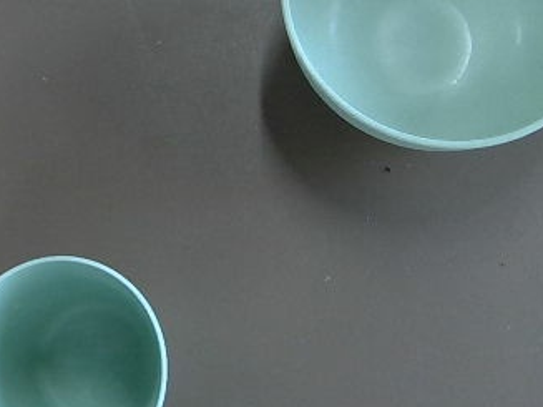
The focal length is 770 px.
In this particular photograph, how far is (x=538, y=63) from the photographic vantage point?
0.35m

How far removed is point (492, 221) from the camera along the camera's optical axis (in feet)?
1.20

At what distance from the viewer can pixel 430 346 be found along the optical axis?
0.35 m

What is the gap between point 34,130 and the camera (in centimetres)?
35.8

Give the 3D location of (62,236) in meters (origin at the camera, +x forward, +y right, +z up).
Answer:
(0.351, -0.097, -0.016)

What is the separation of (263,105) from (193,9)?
0.198 feet

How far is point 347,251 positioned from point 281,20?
11.7 centimetres

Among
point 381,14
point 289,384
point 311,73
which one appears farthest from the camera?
point 381,14

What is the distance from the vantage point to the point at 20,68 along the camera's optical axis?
1.192 feet

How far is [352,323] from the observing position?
0.35 m

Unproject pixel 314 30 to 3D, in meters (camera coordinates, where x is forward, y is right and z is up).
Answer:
(0.347, 0.019, 0.078)

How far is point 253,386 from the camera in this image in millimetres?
346

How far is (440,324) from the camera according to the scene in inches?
14.04

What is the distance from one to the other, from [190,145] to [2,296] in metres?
0.12

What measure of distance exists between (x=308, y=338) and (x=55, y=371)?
0.374ft

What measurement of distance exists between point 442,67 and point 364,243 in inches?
3.56

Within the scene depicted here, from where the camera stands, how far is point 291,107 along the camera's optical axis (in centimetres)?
37.0

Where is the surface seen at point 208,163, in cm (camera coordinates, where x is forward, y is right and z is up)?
(36.2, -3.0, 1.9)

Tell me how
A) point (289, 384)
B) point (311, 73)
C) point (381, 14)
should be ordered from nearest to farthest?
point (311, 73)
point (289, 384)
point (381, 14)

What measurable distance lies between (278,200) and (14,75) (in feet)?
0.47

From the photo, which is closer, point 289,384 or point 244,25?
point 289,384

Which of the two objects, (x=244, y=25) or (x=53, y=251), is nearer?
(x=53, y=251)

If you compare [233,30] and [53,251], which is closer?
[53,251]
